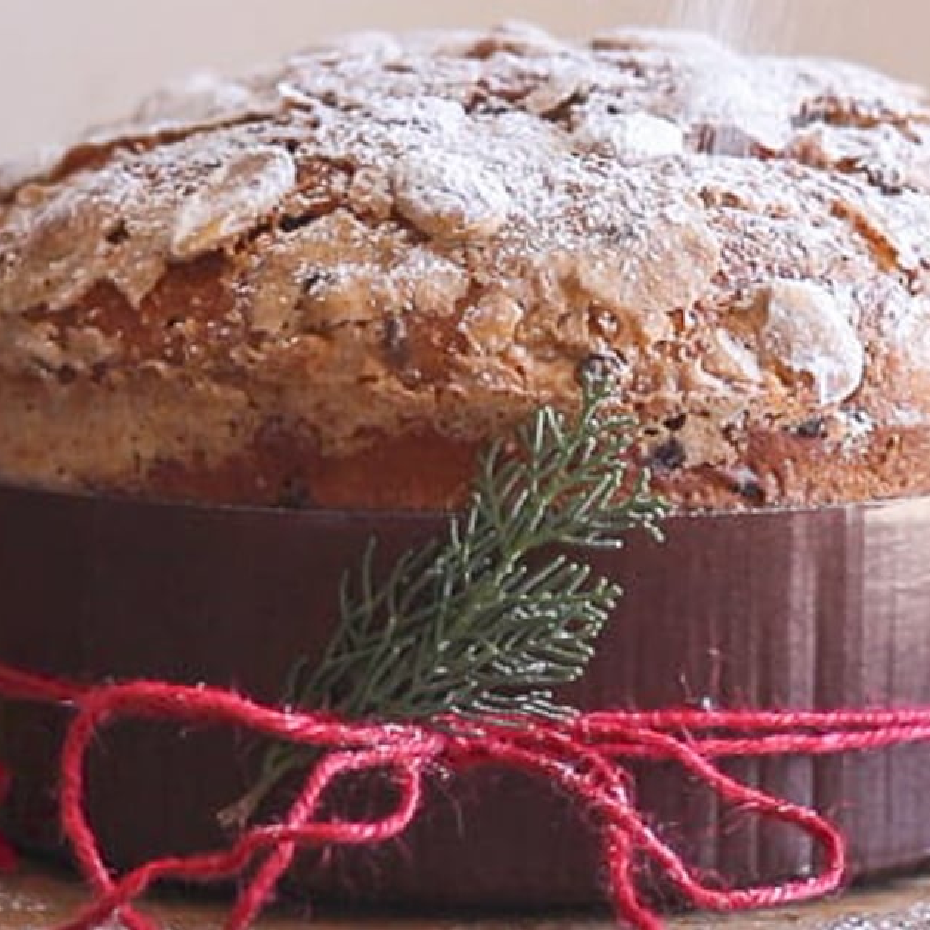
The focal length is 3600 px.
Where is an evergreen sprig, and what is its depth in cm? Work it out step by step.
Pixel: (486, 591)
Edge pixels: (232, 824), (632, 437)
Size in the image = √((632 - 232)² + (824 - 437)²) = 557 px
Real size ≈ 9.2 cm
Depth = focal length × real size / size in the image = 3600 × 9.2 / 557 = 59.5 cm
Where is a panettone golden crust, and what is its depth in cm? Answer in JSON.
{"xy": [526, 275], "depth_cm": 59.6}
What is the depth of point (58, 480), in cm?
63.3
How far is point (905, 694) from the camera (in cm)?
63.7
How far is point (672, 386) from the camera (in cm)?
59.6
